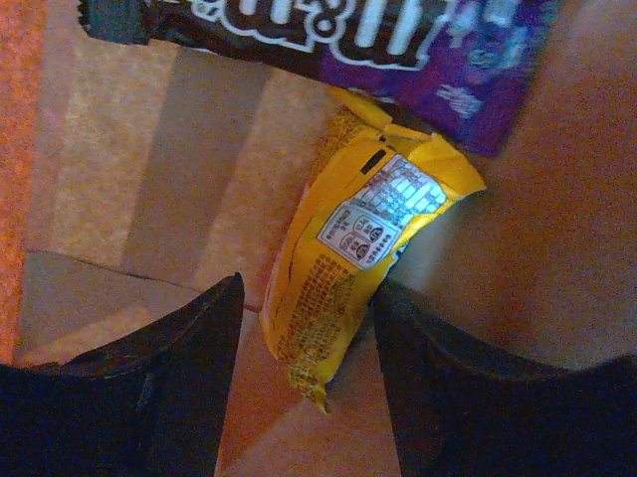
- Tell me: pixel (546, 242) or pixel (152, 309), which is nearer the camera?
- pixel (546, 242)
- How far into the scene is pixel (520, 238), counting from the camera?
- 107 millimeters
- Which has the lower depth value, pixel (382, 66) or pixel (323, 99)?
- pixel (382, 66)
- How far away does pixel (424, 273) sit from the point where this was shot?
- 129 millimeters
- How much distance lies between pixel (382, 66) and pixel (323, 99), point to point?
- 30 millimeters
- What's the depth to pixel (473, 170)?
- 109 millimeters
